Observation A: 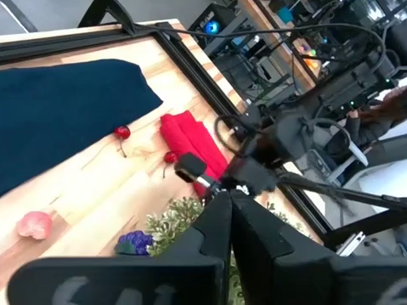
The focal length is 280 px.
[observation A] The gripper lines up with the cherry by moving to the left.
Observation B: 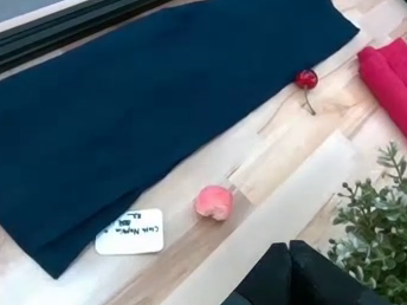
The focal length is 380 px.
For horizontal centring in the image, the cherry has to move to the left.
